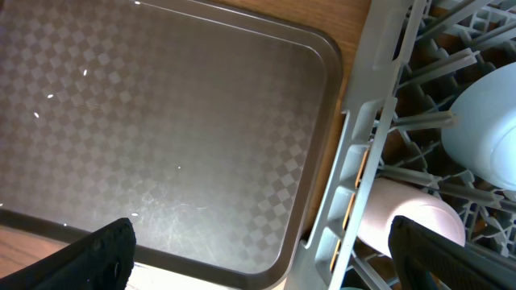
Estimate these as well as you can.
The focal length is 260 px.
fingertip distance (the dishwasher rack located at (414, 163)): 10.1 in
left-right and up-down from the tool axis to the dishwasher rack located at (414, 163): right: 6.8 in; down: 2.6 in
